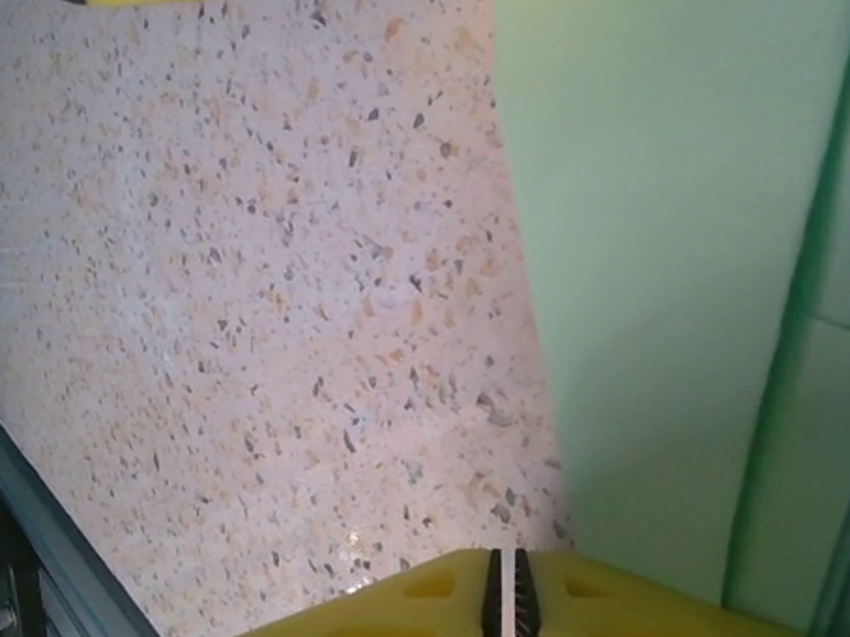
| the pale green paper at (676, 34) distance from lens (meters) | 0.068 |
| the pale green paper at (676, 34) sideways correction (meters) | 0.015 to the right |
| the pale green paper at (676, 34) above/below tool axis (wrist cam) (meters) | 0.065 up |
